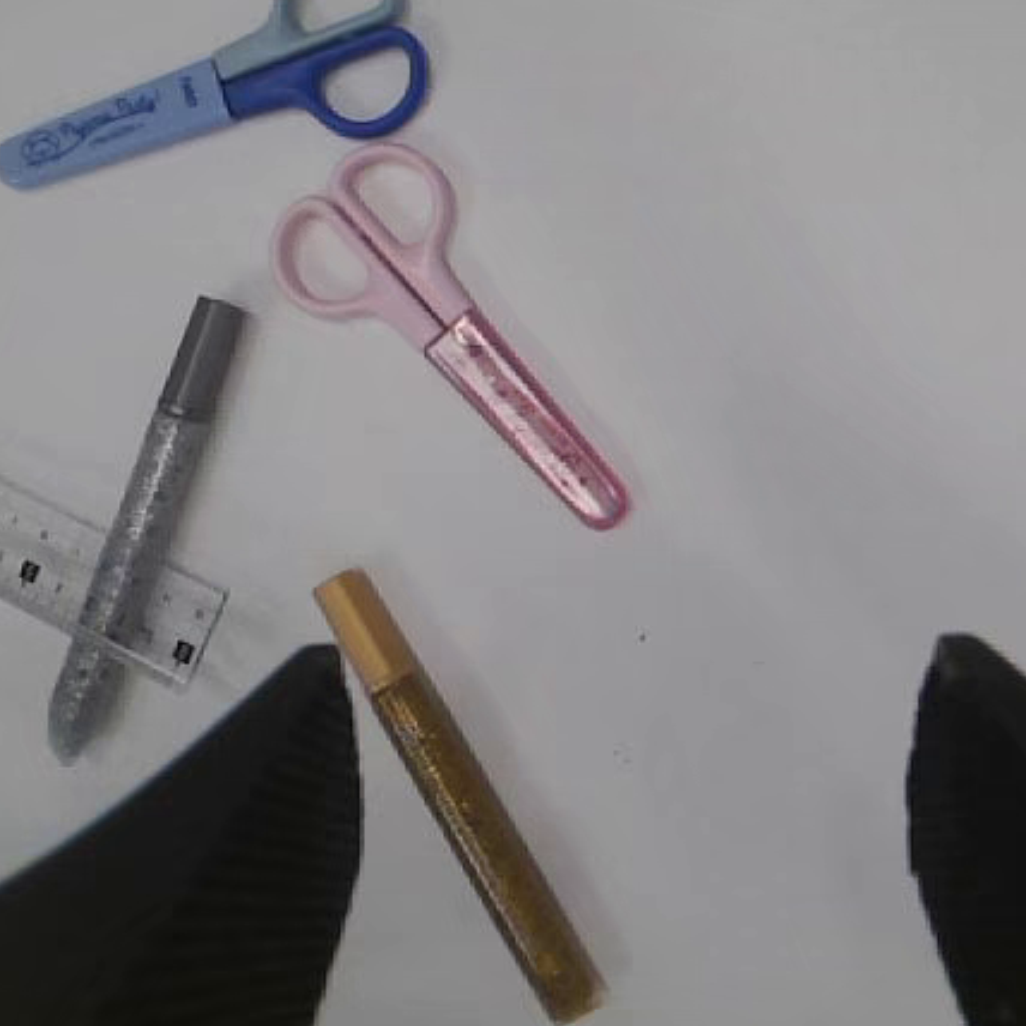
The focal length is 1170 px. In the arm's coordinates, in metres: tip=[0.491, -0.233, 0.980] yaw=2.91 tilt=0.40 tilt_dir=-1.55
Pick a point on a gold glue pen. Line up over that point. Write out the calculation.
Gold glue pen: at (471, 813)
Spot straight below the gripper: (687, 493)
Offset right in the image ≈ -0.055 m
Offset up in the image ≈ -0.082 m
Image right, in the arm's axes = (cos(yaw), sin(yaw)) = (cos(2.91), sin(2.91)) = (-0.973, 0.230)
Image up, in the arm's axes = (-sin(yaw), cos(yaw)) = (-0.230, -0.973)
Move = offset right · image right + offset up · image up = -0.055 · (-0.973, 0.230) + (-0.082) · (-0.230, -0.973) = (0.072, 0.067) m
Goal = tip + move = (0.491, -0.233) + (0.072, 0.067) = (0.563, -0.166) m
Distance to move = √(0.072² + 0.067²) = 0.098 m
Lined up before moving (within 0.02 m)? 0.098 ≥ 0.02, so no
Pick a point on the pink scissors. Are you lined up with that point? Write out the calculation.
Pink scissors: at (411, 291)
Spot straight below the gripper: (687, 493)
Offset right in the image ≈ -0.074 m
Offset up in the image ≈ 0.054 m
Image right, in the arm's axes = (cos(yaw), sin(yaw)) = (cos(2.91), sin(2.91)) = (-0.973, 0.230)
Image up, in the arm's axes = (-sin(yaw), cos(yaw)) = (-0.230, -0.973)
Move = offset right · image right + offset up · image up = -0.074 · (-0.973, 0.230) + 0.054 · (-0.230, -0.973) = (0.060, -0.070) m
Goal = tip + move = (0.491, -0.233) + (0.060, -0.070) = (0.551, -0.303) m
Distance to move = √(0.060² + (-0.070)²) = 0.092 m
Lined up (within 0.02 m)? 0.092 ≥ 0.02, so no
